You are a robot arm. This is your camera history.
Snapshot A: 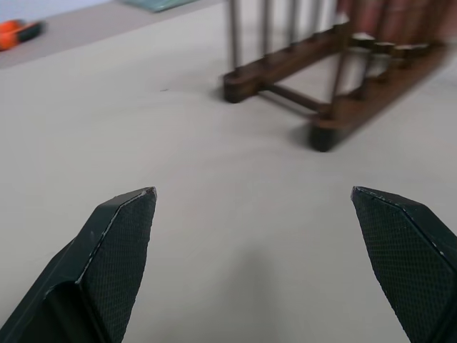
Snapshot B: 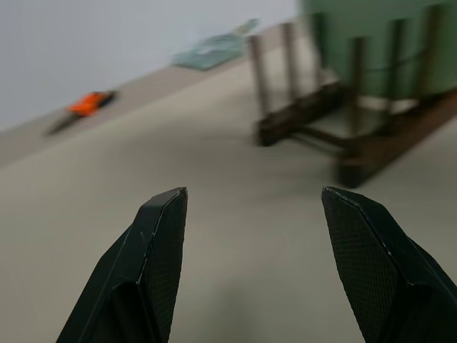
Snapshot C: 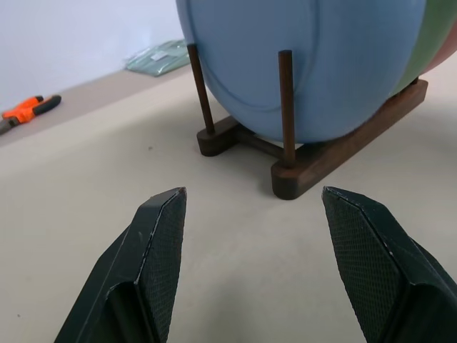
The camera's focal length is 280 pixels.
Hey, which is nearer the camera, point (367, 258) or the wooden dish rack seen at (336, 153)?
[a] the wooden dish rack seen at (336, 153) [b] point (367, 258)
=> [b]
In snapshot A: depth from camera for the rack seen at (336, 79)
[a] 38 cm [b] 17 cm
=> [b]
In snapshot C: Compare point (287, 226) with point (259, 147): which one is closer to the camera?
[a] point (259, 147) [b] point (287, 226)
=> [b]
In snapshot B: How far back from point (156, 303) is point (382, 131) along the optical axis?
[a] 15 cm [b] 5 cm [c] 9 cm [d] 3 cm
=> [a]
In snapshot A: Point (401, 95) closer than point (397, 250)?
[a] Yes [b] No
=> [b]
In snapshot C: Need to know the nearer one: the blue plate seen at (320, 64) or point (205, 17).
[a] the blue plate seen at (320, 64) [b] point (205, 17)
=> [a]
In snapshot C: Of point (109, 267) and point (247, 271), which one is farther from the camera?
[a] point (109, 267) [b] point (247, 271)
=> [b]
